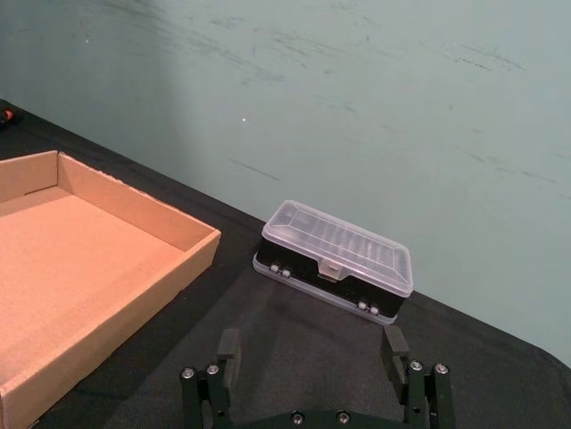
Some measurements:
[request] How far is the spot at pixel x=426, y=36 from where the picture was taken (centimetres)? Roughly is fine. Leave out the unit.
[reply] 55
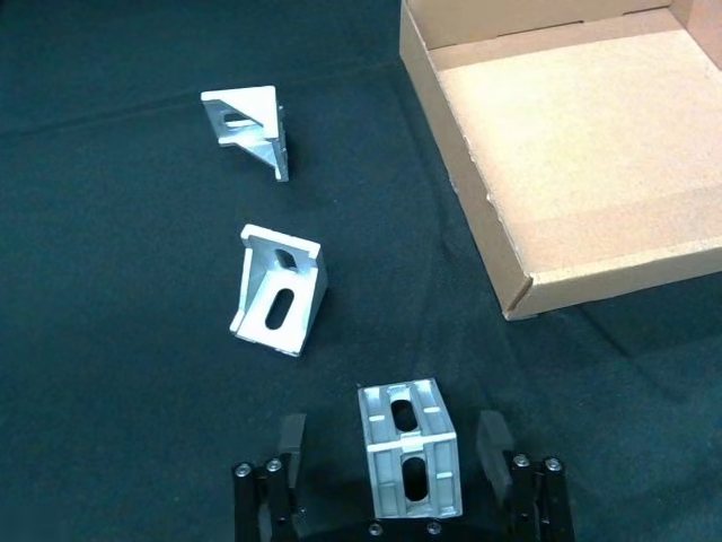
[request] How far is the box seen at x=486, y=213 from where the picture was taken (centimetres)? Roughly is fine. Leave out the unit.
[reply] 21
